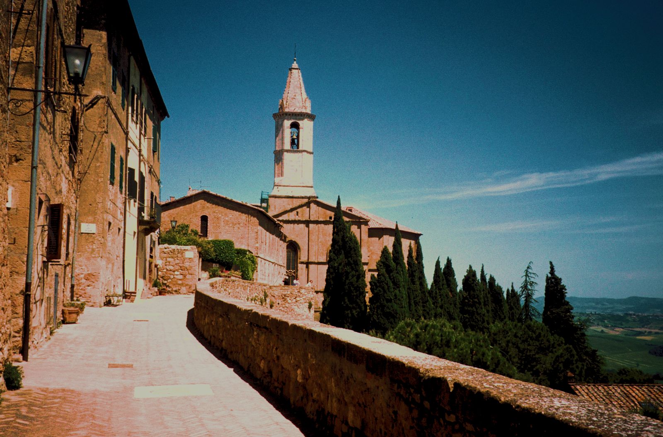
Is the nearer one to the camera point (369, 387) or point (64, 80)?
point (369, 387)

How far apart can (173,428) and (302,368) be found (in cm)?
152

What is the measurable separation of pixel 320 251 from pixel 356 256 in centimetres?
2108

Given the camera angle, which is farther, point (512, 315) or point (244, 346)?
point (512, 315)

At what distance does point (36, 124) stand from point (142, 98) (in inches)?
688

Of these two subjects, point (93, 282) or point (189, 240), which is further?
point (189, 240)

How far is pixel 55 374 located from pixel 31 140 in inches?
144

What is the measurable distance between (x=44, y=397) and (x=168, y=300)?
1733 centimetres

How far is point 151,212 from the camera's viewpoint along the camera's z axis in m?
26.4

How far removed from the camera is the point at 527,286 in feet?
192

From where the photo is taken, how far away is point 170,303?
22297 millimetres

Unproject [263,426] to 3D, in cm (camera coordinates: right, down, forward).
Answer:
(-74, 227, 595)

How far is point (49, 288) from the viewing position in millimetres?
11023

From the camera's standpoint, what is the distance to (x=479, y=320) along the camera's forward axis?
45938mm

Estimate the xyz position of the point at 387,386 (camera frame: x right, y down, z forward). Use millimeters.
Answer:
(431, 1288, 4184)

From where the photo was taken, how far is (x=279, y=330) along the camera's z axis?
23.1ft

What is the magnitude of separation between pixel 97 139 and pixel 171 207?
2251cm

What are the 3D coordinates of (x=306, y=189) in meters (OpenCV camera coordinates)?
(-2.95, -3.42, 65.19)

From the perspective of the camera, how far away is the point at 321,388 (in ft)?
18.4

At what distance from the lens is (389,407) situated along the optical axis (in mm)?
4125

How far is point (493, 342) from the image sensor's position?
3431cm

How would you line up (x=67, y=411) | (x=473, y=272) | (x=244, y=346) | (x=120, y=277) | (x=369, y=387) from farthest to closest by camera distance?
(x=473, y=272), (x=120, y=277), (x=244, y=346), (x=67, y=411), (x=369, y=387)

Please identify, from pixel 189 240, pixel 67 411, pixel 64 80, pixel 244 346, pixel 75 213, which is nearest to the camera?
pixel 67 411
